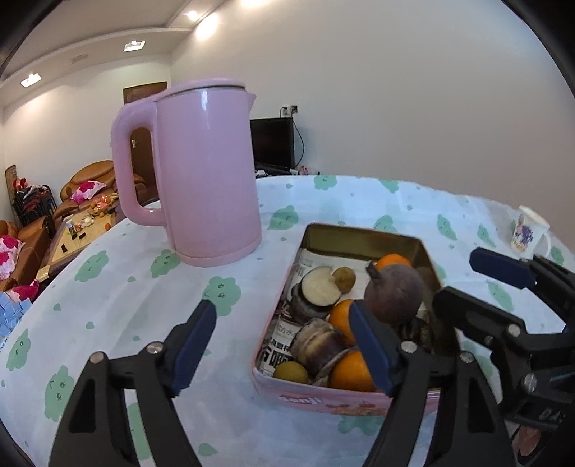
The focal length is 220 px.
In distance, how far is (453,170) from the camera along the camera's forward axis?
0.963 m

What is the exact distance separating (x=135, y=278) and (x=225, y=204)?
0.159m

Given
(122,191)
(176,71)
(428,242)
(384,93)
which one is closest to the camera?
(122,191)

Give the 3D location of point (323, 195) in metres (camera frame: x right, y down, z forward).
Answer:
(0.075, -0.091, 0.381)

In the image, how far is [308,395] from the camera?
0.106 metres

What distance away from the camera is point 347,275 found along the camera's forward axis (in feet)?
0.706

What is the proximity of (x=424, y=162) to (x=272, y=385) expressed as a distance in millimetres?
1452

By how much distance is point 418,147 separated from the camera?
3.518ft

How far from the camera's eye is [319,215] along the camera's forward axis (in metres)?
0.370

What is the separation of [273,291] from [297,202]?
0.196 meters

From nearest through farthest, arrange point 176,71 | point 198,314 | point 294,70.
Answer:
point 198,314
point 294,70
point 176,71

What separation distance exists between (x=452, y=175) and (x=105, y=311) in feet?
5.097

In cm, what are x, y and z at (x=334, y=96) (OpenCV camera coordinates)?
(38.4, -108.7, 130.2)

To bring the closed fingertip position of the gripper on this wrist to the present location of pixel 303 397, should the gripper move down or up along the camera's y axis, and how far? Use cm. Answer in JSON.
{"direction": "down", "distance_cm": 5.7}

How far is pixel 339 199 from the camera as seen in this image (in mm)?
378

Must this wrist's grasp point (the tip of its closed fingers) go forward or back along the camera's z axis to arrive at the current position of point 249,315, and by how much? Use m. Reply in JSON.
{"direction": "forward", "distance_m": 0.073}

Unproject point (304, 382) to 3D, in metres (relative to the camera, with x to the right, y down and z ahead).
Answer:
(0.015, 0.092, 0.127)

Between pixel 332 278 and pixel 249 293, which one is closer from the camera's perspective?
pixel 332 278

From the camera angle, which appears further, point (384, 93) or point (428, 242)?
point (384, 93)

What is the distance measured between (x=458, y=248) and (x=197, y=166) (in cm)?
41.9

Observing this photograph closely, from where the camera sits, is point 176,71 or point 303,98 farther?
point 176,71

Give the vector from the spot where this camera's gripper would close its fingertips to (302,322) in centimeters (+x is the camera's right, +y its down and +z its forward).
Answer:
(1.8, 3.3, 5.4)

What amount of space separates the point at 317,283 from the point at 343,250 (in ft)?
0.344

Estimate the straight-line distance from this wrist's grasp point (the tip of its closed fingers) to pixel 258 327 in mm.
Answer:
77

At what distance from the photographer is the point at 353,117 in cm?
128.8

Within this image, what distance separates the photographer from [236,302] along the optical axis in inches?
8.62

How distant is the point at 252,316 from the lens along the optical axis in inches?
8.01
